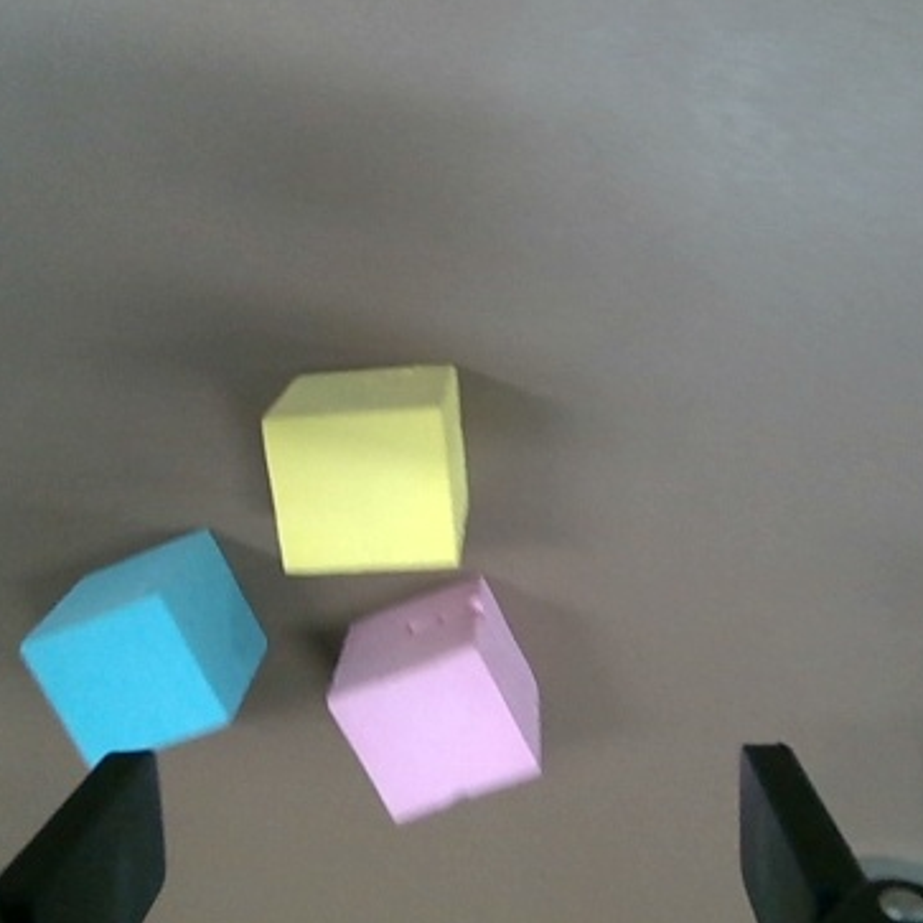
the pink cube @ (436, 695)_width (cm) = 7.8
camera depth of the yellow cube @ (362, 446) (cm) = 33.2
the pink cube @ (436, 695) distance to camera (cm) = 35.9
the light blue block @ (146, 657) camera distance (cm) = 35.9
